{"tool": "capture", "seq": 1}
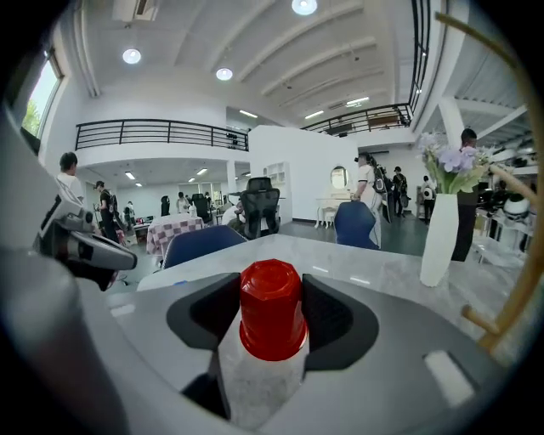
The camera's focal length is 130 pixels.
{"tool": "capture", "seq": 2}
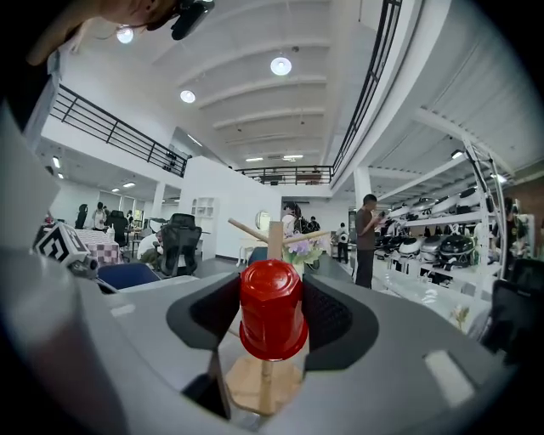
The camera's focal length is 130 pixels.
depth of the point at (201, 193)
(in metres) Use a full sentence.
The estimated depth of the point at (201, 193) from the camera is 4.16 meters.

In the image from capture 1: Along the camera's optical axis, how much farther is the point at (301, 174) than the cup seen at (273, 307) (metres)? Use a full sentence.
Along the optical axis, the point at (301, 174) lies beyond the cup seen at (273, 307) by 3.58 meters.

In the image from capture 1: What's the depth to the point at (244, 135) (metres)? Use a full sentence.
The z-distance from the camera to the point at (244, 135) is 5.25 meters.

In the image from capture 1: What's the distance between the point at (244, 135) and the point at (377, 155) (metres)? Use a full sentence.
In the real scene, the point at (244, 135) and the point at (377, 155) are separated by 5.50 meters, point to point.

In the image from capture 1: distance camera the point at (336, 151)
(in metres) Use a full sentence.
The point at (336, 151) lies at roughly 2.88 meters from the camera.

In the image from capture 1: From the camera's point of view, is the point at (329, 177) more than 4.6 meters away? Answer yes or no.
no

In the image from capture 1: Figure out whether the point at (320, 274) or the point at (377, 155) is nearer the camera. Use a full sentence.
Of the point at (320, 274) and the point at (377, 155), the one nearer the lens is the point at (320, 274).

